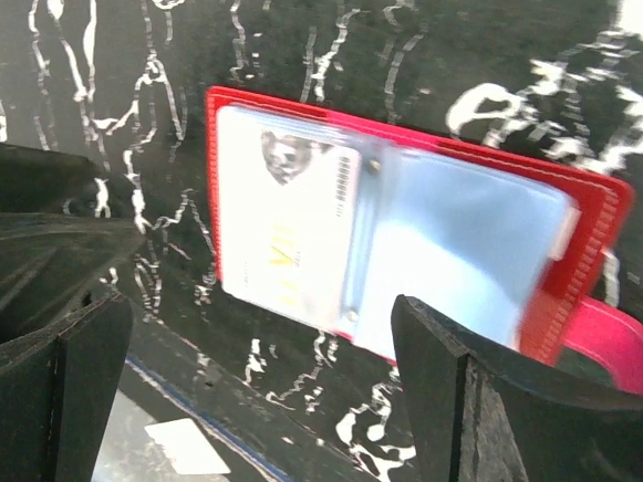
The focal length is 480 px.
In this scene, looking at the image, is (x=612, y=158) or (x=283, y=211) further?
(x=283, y=211)

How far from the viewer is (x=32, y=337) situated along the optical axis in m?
0.10

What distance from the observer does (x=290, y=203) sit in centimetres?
19.7

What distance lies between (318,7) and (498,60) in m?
0.06

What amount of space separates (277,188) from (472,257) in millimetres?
80

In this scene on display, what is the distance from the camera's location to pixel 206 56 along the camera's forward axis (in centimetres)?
20.3

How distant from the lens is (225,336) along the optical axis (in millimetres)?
286

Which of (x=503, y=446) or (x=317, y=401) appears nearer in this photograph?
(x=503, y=446)

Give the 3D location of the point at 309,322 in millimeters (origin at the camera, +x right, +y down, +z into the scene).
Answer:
(-6, 38, 223)

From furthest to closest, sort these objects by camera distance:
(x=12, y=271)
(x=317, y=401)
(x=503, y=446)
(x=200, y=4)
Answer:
(x=317, y=401), (x=200, y=4), (x=12, y=271), (x=503, y=446)

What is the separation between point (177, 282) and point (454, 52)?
8.03 inches

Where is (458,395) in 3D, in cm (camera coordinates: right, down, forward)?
(2.7, 3.1, 9.6)

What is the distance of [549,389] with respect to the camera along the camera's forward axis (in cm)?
7.5

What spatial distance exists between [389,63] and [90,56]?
0.17 metres

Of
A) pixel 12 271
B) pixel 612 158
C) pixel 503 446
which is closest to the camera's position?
pixel 503 446

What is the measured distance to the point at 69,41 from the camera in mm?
243

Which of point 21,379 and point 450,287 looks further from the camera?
point 450,287

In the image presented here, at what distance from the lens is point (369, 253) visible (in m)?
0.19

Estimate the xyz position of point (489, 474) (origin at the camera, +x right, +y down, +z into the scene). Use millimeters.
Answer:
(29, 40, 83)

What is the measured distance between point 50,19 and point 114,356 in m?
0.21

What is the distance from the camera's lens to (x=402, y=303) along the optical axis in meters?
0.14

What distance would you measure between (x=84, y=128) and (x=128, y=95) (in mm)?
52

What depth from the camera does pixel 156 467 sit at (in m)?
0.45
